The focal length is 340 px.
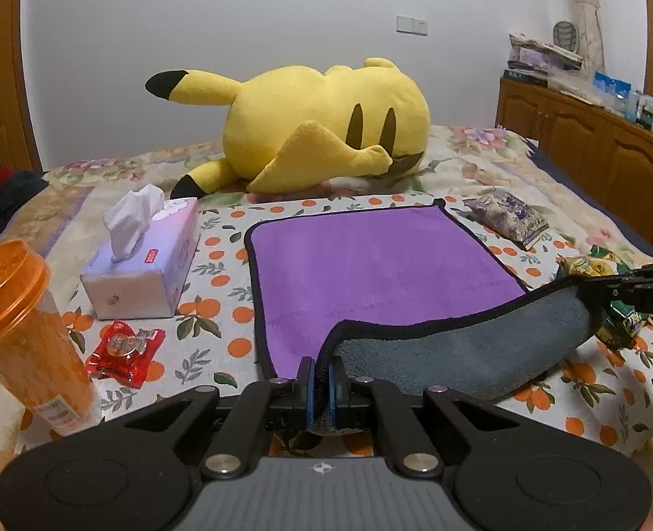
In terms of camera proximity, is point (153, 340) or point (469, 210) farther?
point (469, 210)

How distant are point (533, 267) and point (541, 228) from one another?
4.88 inches

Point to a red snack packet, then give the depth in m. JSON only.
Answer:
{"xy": [125, 351], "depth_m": 0.236}

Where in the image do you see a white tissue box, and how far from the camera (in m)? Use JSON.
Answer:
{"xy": [141, 268], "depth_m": 0.263}

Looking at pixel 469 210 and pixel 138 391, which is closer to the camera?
pixel 138 391

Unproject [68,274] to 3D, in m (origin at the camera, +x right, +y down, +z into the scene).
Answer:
(-0.362, 0.005, 0.367)

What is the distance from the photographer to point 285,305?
306 mm

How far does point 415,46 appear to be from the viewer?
1.41 meters

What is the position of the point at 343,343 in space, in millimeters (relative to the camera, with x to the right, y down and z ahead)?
(8, 38, 163)

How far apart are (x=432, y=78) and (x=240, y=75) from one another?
0.98m

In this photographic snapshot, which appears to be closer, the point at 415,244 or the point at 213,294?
the point at 213,294

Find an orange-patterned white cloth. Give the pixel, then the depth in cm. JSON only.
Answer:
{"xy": [213, 317], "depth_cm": 29.5}

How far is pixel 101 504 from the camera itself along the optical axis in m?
0.04

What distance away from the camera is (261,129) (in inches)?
19.81

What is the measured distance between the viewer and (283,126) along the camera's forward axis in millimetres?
505

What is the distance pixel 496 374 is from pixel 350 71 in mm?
580

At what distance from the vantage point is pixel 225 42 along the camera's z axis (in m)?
1.24

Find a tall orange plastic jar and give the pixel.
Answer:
(20, 331)

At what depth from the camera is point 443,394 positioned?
8.6 centimetres

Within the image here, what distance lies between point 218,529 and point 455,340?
0.656ft

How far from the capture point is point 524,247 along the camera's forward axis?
41.7 cm
